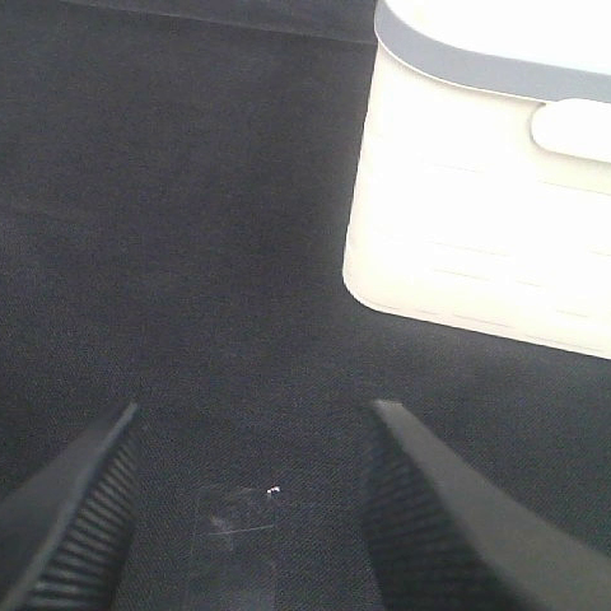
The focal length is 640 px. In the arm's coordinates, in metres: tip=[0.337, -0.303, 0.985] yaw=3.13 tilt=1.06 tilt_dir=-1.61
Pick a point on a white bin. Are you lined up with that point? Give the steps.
White bin: at (505, 191)
Where the gripper would land if it went straight down: below the picture
Gap right in the picture: about 0.140 m
Gap up in the picture: about 0.190 m
Picture right, in the arm's axes = (cos(yaw), sin(yaw)) = (cos(3.13), sin(3.13)) = (-1.000, 0.012)
Picture up, in the arm's axes = (-sin(yaw), cos(yaw)) = (-0.012, -1.000)
Move = gap right * picture right + gap up * picture up = 0.140 * (-1.000, 0.012) + 0.190 * (-0.012, -1.000) = (-0.142, -0.188) m
New position = tip + move = (0.337, -0.303) + (-0.142, -0.188) = (0.195, -0.491) m
Distance to move = sqrt((-0.142)^2 + (-0.188)^2) = 0.236 m
Lined up (within 0.02 m)? 0.236 >= 0.02, so no
